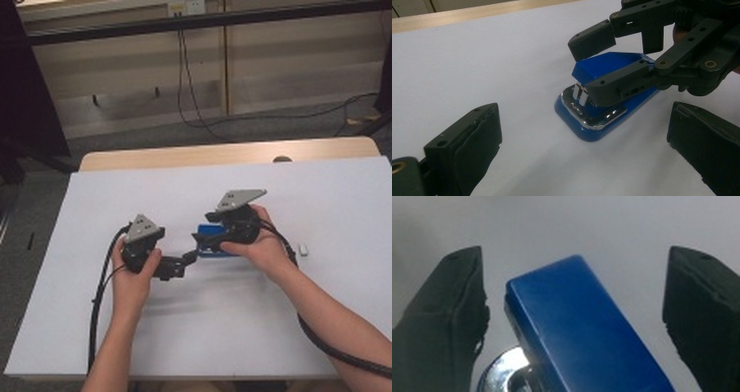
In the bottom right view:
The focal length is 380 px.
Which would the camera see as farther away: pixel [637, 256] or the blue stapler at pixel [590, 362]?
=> pixel [637, 256]
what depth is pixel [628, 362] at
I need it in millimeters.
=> 87 millimeters
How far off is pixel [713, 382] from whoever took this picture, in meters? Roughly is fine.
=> 0.08 meters
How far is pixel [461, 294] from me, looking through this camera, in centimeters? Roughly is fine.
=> 8 centimeters
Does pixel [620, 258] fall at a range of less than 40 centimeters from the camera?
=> yep
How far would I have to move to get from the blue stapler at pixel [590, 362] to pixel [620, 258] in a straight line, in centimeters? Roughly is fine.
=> 10 centimeters
